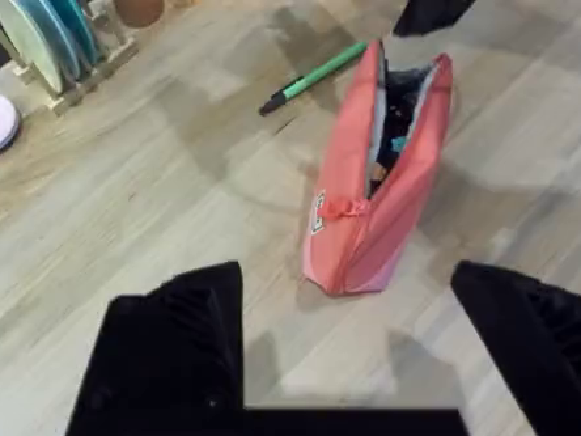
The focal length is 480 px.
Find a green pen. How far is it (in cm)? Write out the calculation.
Position in the image: (305, 80)
Edges: (259, 111), (365, 43)
Size in pixels = √((365 - 259)² + (111 - 43)²) = 126 px
Actual size ≈ 14.1 cm
Depth = focal length × actual size / size in pixels = 480 × 14.1 / 126 = 53.7 cm
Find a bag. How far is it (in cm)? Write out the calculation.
Position in the image: (407, 142)
Edges: (325, 155), (429, 187)
Size in pixels = √((429 - 325)² + (187 - 155)²) = 109 px
Actual size ≈ 9.1 cm
Depth = focal length × actual size / size in pixels = 480 × 9.1 / 109 = 40.1 cm
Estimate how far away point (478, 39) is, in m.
0.518
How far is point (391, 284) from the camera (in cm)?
43.1
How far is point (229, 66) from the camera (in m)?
0.543
